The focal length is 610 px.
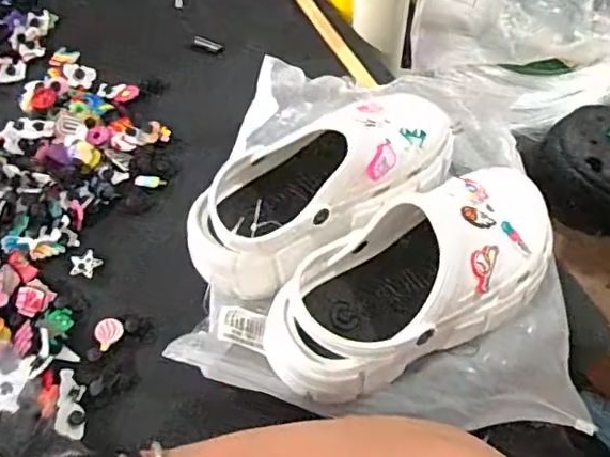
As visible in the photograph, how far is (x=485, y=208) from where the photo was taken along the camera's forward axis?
484mm

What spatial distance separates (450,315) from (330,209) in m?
0.125

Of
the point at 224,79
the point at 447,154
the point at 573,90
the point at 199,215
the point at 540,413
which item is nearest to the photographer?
the point at 540,413

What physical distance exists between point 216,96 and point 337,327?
333mm

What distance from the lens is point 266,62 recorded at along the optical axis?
59.3cm

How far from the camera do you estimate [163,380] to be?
48.9cm

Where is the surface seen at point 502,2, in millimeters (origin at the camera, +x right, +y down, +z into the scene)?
(281, -322, 890)

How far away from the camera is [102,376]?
1.602 ft

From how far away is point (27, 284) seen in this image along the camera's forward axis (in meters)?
0.520

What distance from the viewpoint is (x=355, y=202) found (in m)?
0.518

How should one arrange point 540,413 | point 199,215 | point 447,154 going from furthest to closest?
point 447,154 → point 199,215 → point 540,413

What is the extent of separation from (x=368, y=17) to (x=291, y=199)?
306mm

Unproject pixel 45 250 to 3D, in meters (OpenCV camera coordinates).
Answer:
(-0.235, 0.020, 0.544)

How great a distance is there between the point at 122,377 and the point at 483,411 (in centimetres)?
28.4

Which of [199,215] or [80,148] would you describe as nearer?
[199,215]

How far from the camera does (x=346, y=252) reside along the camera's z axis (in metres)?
0.470

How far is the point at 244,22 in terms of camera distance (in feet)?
2.397

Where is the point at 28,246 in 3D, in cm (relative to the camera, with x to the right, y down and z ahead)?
(-24.9, 1.6, 54.0)

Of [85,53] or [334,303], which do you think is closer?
[334,303]

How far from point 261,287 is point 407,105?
214mm

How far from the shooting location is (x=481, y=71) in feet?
2.754

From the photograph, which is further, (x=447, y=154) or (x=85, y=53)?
(x=85, y=53)

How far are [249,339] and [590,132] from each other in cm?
45.4
